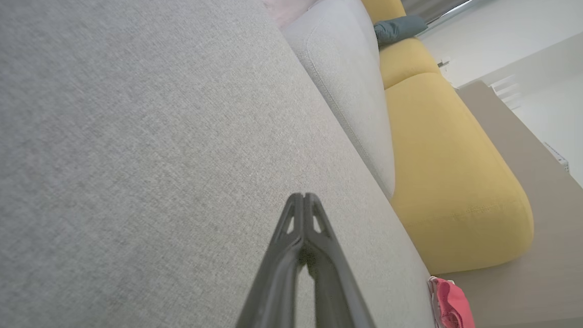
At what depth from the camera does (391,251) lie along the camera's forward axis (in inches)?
14.78

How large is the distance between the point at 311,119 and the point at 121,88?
222 millimetres

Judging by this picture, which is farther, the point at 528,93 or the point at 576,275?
the point at 528,93

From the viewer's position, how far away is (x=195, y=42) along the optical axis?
20.7 centimetres

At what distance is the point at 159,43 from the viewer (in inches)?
7.00

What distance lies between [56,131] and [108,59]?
5.4 cm

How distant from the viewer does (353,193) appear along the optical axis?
34.3cm

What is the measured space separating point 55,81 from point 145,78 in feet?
0.150

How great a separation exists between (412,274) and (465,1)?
3821mm

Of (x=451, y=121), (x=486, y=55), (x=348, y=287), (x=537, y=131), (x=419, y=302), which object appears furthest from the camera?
(x=486, y=55)

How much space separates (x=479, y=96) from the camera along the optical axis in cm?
151.4

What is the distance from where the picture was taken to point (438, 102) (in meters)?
1.157

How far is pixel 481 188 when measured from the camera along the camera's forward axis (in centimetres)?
68.5

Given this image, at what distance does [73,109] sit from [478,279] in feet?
3.449

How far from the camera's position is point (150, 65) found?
0.165 metres

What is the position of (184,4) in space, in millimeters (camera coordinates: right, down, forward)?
(-89, -133, 215)

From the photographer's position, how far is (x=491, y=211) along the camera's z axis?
64.8cm

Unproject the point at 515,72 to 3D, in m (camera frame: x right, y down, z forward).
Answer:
(1.510, -0.623, 1.596)

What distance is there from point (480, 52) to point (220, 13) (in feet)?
7.804

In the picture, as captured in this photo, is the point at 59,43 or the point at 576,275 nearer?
the point at 59,43

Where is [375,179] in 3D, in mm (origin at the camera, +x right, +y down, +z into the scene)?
(249, 45, 726)

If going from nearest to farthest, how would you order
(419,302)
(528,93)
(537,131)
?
(419,302)
(537,131)
(528,93)

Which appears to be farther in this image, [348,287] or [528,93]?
[528,93]
